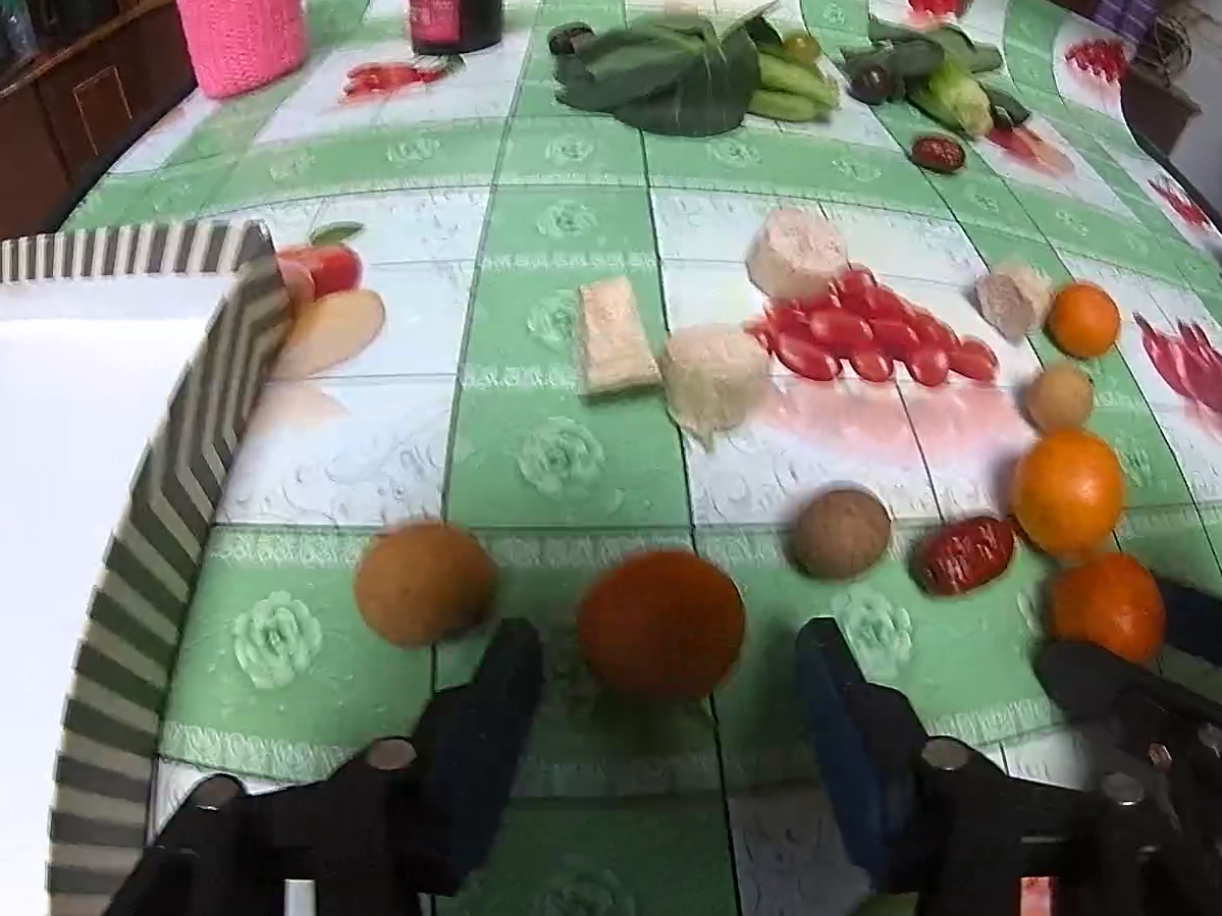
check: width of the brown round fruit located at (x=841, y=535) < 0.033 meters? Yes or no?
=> yes
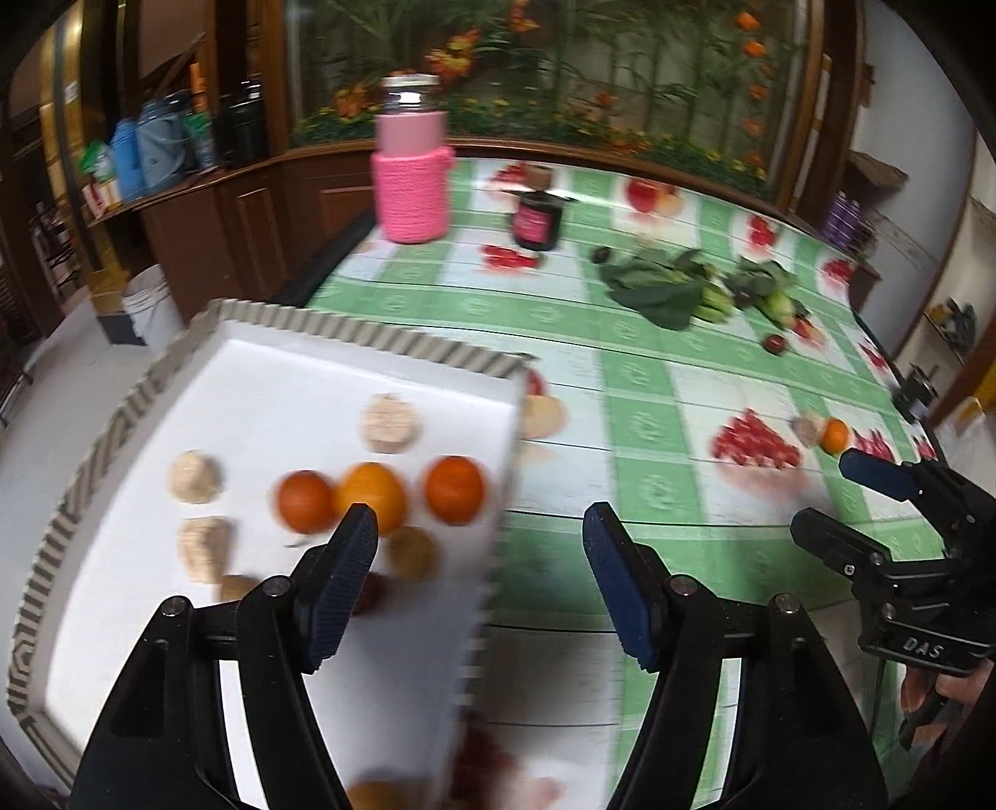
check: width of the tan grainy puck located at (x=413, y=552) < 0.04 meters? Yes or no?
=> yes
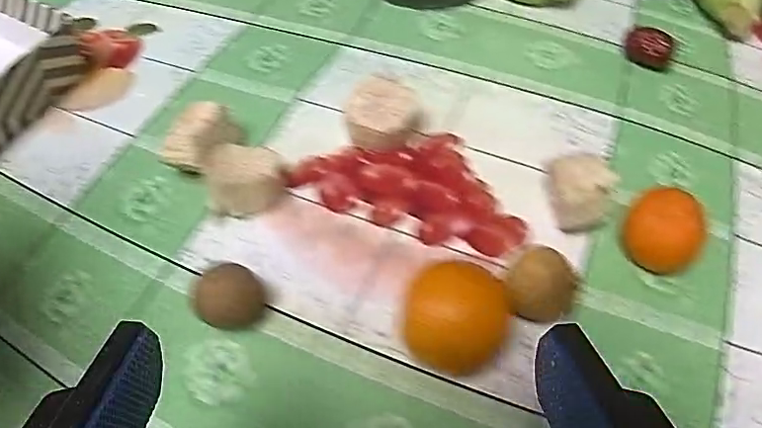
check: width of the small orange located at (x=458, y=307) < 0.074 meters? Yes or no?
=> yes
